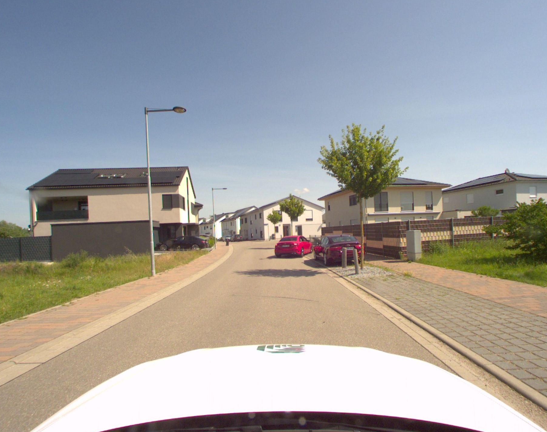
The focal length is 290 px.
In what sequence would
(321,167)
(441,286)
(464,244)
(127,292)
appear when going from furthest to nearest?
(464,244)
(321,167)
(127,292)
(441,286)

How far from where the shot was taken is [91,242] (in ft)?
83.4

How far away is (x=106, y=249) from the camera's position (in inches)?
1003

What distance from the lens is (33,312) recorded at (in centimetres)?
595

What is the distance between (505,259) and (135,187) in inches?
1123

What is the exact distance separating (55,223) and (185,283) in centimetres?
2514

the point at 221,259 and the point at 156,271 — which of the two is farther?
the point at 221,259

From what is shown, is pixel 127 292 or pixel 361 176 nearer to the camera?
pixel 127 292

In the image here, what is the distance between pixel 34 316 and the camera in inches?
226

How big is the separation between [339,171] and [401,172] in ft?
8.06

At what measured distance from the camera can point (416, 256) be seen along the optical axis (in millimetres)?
12689

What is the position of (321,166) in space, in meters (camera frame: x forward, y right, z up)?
(11.75, 1.89, 1.91)

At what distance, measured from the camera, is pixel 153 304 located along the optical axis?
259 inches

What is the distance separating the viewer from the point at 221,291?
7976 mm

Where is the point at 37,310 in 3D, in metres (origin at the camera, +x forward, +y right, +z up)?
(6.04, -4.90, -1.95)

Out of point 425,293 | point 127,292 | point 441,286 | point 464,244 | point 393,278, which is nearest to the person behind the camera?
point 425,293

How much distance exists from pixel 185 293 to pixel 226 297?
129 cm

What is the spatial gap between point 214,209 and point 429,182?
945 inches

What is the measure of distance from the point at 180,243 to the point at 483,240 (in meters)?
22.6

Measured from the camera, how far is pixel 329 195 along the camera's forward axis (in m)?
37.3

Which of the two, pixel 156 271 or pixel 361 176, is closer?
pixel 361 176

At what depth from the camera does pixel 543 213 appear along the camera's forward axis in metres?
9.51

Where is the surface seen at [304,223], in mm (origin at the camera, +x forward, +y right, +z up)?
(59740, 6353, -1487)
